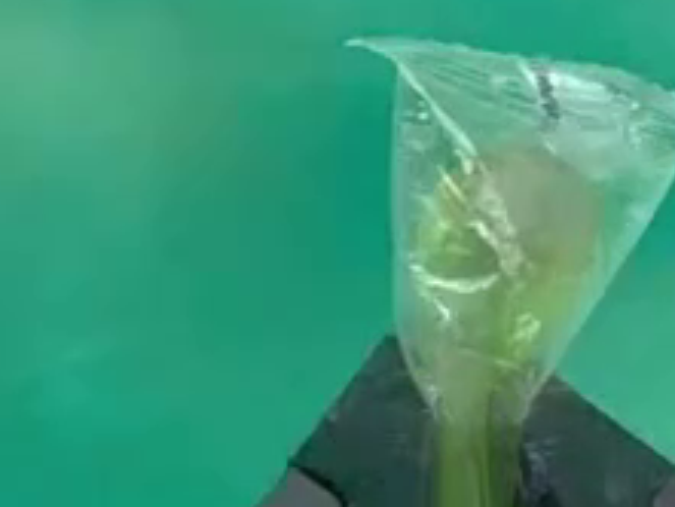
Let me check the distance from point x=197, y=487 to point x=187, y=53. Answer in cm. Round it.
About 9 cm.
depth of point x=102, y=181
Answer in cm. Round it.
Its depth is about 20 cm.
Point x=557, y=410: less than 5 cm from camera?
nope
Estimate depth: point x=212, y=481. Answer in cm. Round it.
About 21 cm.
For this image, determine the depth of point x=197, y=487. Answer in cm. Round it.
Roughly 21 cm.
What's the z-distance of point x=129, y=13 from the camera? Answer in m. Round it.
I'd estimate 0.19 m.
